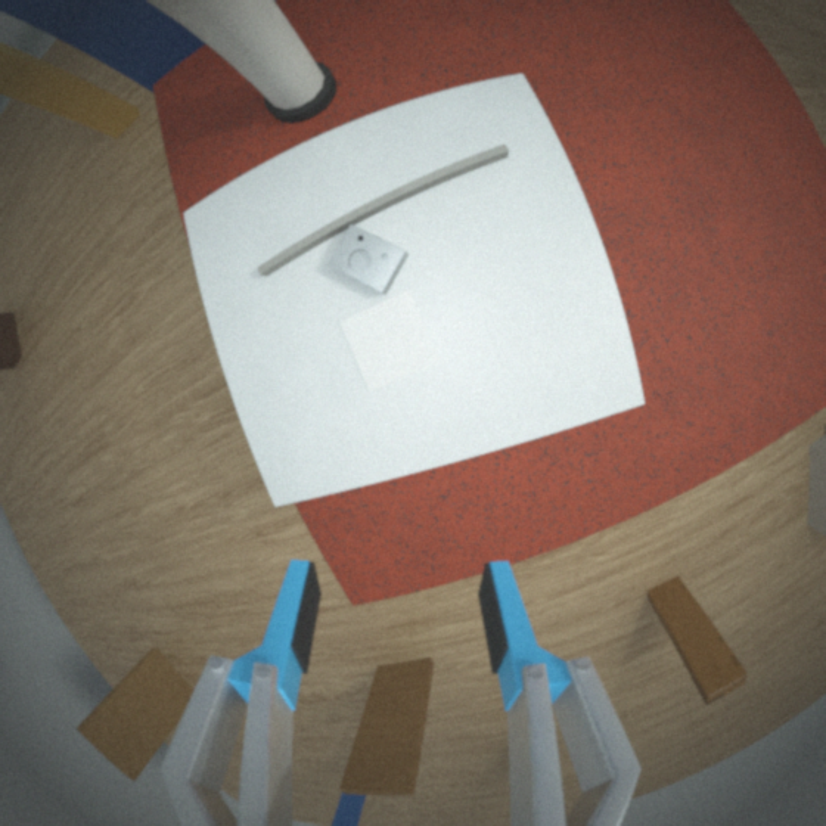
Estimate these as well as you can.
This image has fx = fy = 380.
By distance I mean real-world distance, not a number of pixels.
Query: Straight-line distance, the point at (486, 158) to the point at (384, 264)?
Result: 154 millimetres
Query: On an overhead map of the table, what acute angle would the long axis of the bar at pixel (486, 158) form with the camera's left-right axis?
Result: 25 degrees
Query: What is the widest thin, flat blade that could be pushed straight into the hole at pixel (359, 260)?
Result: 24 millimetres
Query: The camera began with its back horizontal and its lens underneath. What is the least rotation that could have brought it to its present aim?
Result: 14 degrees
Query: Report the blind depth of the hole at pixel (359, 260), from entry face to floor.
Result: 6 millimetres
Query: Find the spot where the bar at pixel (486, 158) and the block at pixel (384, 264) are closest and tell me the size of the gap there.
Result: 5 millimetres
